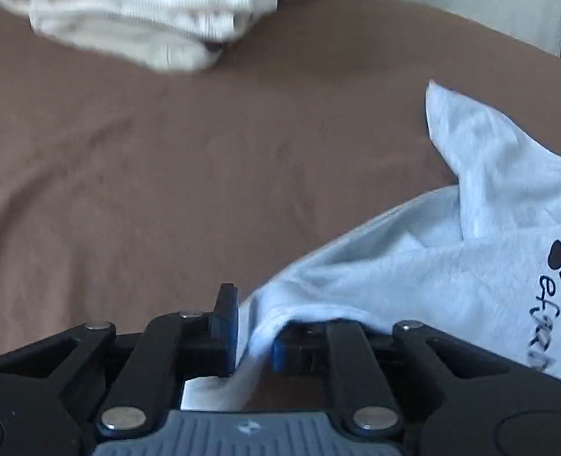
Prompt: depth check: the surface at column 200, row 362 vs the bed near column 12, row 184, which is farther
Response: The bed near column 12, row 184.

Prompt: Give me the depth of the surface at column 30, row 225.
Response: 10.1 inches.

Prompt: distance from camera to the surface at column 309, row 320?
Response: 4.4 inches.

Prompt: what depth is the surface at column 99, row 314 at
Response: 9.1 inches.

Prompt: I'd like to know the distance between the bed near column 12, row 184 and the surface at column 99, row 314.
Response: 5.3 inches.

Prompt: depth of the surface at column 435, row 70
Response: 19.2 inches.

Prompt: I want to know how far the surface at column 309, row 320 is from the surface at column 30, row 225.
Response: 9.1 inches.

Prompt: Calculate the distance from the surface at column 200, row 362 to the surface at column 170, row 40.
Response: 14.4 inches.

